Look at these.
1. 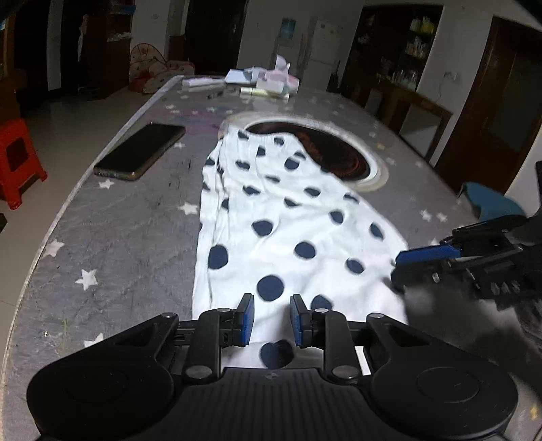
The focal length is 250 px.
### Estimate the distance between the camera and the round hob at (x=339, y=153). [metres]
approximately 0.444 m

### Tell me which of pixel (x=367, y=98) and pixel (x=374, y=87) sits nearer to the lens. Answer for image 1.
pixel (x=374, y=87)

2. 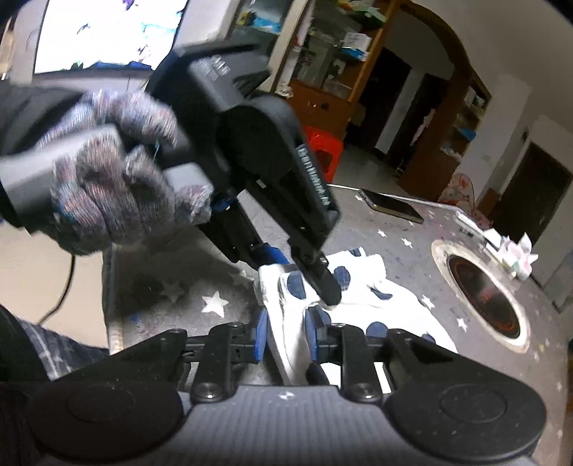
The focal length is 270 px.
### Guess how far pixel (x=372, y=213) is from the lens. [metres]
approximately 0.490 m

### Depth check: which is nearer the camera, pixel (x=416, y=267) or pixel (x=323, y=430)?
pixel (x=323, y=430)

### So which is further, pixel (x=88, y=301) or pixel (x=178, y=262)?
pixel (x=88, y=301)

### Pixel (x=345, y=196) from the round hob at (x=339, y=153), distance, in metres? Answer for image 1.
approximately 0.194 m

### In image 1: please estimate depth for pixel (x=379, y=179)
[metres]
approximately 0.394 m

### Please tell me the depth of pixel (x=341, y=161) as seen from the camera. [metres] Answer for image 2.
approximately 3.440 m

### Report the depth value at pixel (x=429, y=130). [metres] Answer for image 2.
approximately 3.203 m

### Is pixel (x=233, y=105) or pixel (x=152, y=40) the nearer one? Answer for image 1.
pixel (x=233, y=105)

